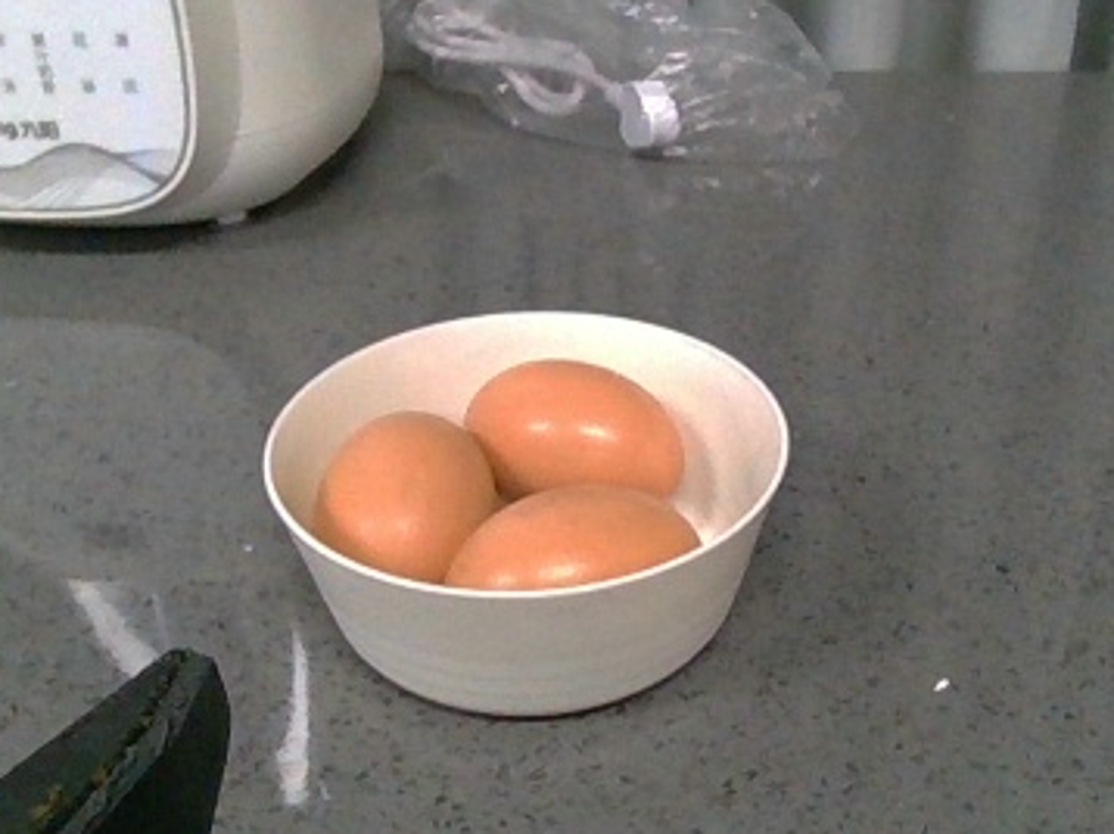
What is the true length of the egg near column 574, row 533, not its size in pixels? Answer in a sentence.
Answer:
In real life, the egg near column 574, row 533 is about 49 mm long.
